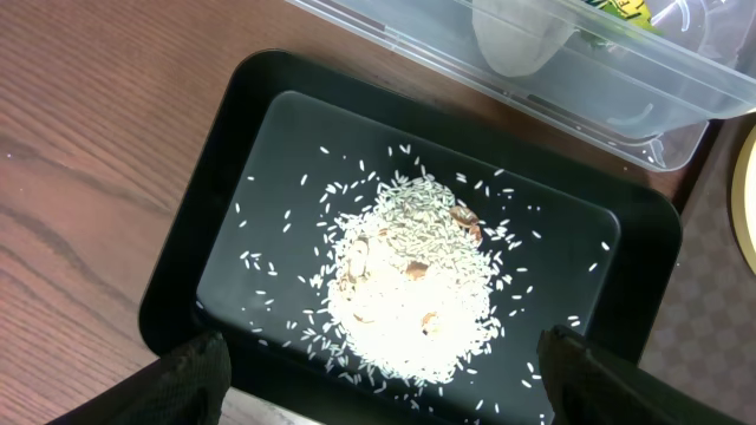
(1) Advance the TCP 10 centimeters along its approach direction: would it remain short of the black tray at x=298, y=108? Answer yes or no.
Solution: yes
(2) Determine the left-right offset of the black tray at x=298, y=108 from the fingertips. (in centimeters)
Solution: 5.4 left
